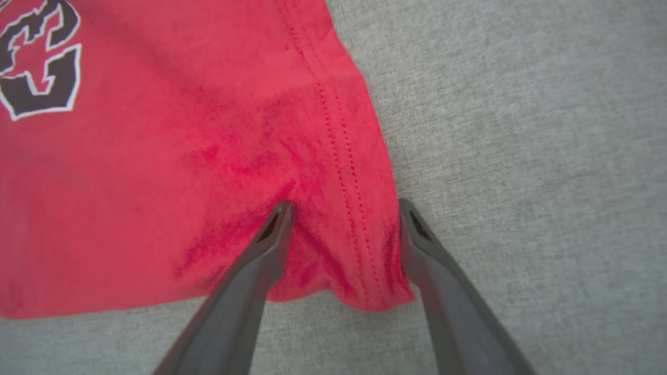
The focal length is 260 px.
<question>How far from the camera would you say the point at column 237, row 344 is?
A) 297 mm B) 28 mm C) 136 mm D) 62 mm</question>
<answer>D</answer>
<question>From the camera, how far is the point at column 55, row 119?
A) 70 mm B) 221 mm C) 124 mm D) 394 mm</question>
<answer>C</answer>
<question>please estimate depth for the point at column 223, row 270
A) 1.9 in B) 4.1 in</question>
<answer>B</answer>
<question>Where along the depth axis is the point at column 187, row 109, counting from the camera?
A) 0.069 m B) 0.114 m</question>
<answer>B</answer>
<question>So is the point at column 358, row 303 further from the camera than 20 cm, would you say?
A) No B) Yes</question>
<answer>A</answer>
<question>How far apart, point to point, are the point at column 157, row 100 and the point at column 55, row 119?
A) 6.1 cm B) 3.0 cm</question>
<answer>A</answer>
